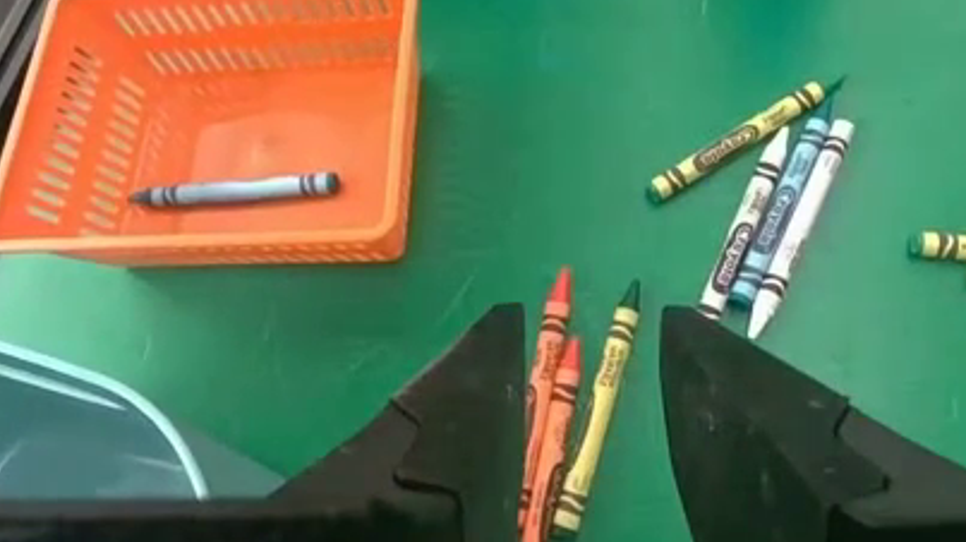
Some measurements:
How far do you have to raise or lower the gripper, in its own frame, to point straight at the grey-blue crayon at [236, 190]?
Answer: 1.9 inches down
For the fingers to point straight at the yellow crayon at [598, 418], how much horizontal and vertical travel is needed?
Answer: 0.6 inches right, 4.2 inches down
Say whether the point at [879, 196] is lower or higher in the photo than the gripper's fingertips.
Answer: higher
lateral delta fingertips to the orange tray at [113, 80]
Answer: 7.4 inches left
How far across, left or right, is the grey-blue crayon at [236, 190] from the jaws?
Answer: 5.1 inches left
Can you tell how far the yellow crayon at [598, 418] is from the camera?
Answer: around 10.6 inches
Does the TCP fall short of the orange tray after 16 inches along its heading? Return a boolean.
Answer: false
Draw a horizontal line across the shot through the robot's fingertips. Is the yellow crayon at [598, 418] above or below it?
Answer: below
